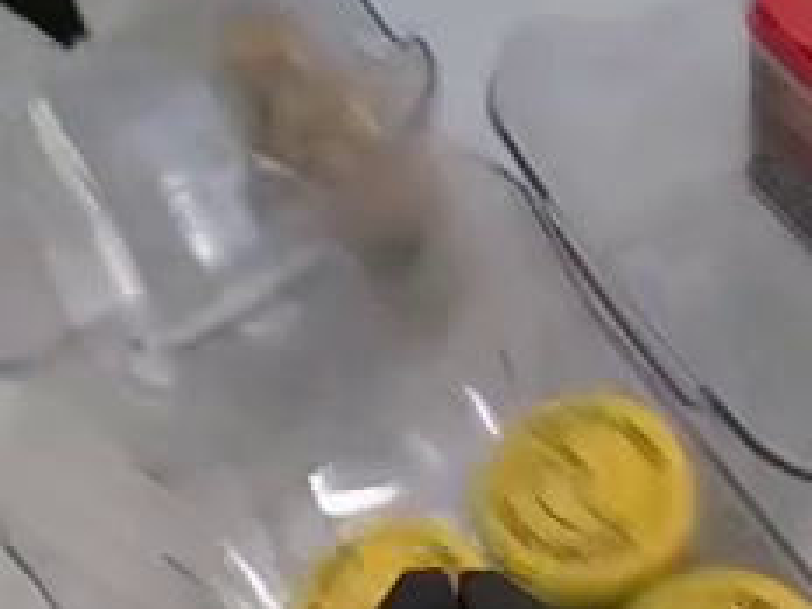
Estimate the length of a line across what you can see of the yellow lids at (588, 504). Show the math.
Physical size ≈ 5.0 cm
Edges: (528, 411), (642, 587)
Apparent size = √((642 − 528)² + (587 − 411)²) = 210 px
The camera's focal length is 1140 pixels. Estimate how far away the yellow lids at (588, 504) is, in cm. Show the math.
Depth = focal length × physical size ÷ apparent size = 1140 × 5.0 ÷ 210 = 27.1 cm
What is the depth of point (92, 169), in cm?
50.8
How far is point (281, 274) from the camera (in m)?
0.45
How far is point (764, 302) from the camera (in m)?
0.39
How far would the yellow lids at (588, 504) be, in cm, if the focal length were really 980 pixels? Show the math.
Depth = focal length × physical size ÷ apparent size = 980 × 5.0 ÷ 210 = 23.3 cm
